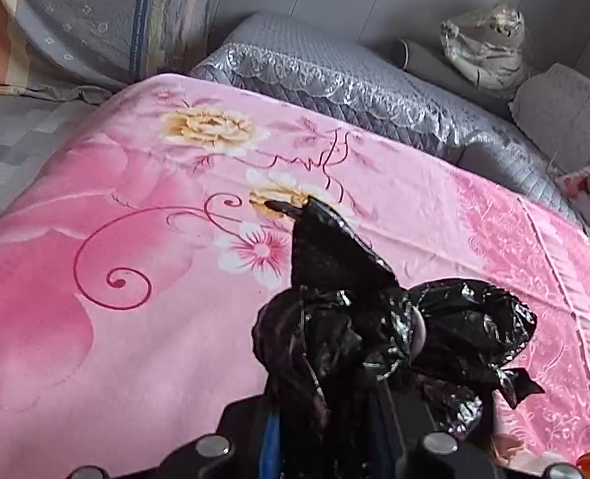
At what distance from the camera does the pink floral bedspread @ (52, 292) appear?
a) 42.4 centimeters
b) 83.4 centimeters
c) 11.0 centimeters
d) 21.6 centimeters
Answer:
d
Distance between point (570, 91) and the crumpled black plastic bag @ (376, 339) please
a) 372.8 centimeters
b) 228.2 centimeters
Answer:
b
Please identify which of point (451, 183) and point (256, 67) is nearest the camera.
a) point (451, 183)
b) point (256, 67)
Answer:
a
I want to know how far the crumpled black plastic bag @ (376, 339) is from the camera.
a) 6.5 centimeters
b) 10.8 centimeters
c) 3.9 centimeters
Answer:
b
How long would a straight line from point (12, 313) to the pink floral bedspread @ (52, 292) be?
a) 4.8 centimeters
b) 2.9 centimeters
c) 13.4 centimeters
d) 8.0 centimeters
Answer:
b
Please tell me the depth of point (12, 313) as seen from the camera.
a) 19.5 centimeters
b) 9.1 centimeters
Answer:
a
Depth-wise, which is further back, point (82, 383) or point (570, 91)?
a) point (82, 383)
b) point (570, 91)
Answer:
b
